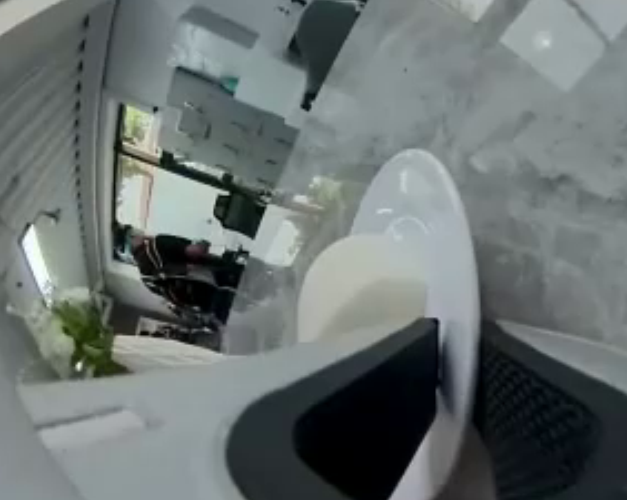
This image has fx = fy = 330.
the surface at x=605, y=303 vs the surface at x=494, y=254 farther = the surface at x=494, y=254
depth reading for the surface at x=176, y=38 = 265.6 cm
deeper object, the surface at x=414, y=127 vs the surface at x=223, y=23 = the surface at x=223, y=23
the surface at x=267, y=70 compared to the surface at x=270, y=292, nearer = the surface at x=270, y=292
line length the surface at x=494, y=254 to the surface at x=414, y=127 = 11.2 cm
